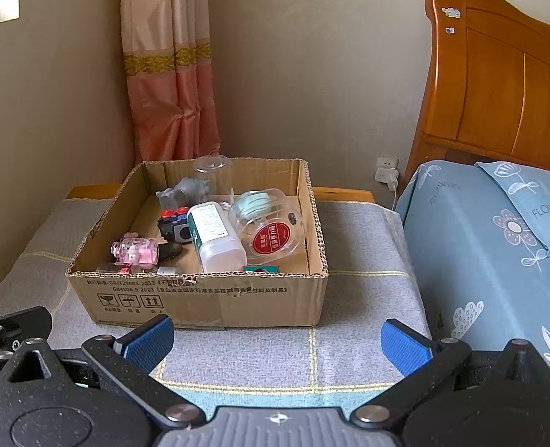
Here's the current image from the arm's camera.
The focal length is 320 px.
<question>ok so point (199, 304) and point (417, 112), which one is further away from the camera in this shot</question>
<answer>point (417, 112)</answer>
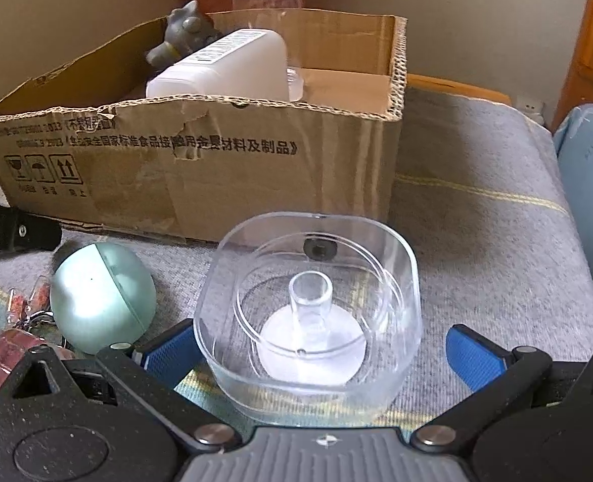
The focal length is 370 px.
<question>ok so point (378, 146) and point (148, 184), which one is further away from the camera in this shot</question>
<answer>point (148, 184)</answer>
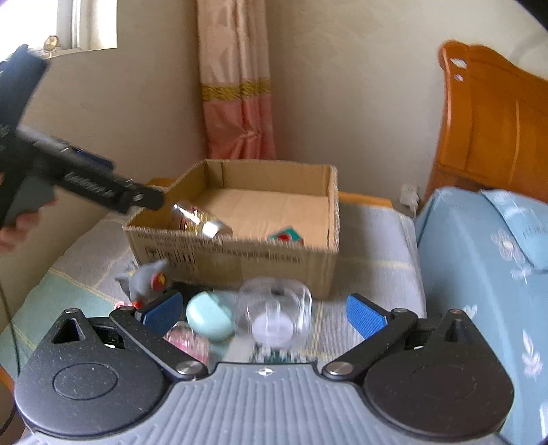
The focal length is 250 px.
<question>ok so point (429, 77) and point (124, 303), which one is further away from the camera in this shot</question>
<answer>point (429, 77)</answer>
